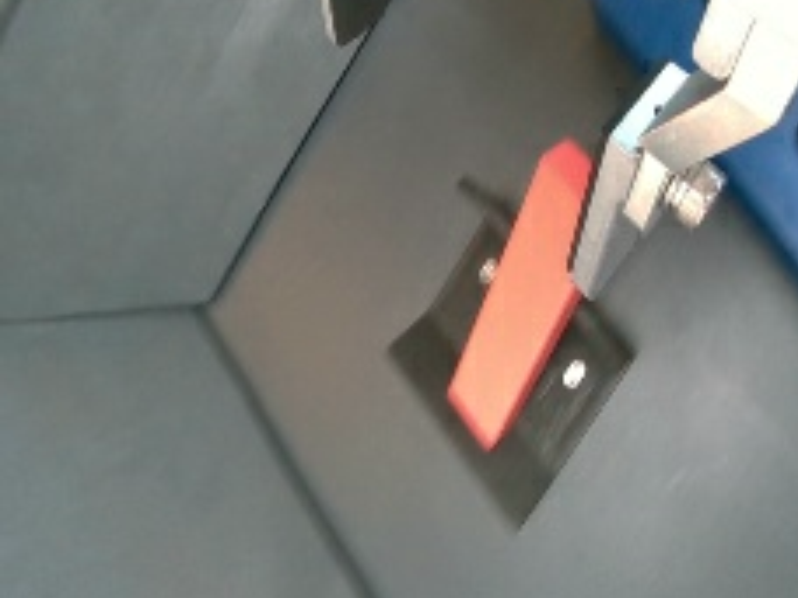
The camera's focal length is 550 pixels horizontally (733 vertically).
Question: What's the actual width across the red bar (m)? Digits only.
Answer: 0.044

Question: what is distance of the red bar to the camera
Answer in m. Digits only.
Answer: 0.286

